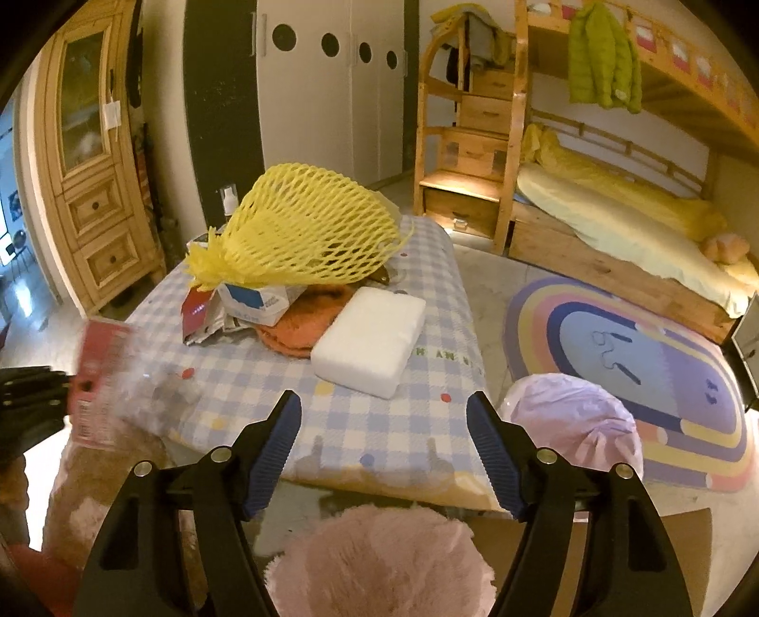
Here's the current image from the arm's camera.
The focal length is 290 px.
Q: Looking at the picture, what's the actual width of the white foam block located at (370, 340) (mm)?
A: It measures about 69 mm.
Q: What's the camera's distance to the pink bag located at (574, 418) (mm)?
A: It's about 430 mm away.
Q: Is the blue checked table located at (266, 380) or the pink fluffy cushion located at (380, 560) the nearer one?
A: The pink fluffy cushion is in front.
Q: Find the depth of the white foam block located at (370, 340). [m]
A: Depth: 0.226 m.
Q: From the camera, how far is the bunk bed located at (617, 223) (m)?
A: Roughly 0.904 m from the viewpoint.
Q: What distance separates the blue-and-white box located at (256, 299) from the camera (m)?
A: I'd estimate 0.223 m.
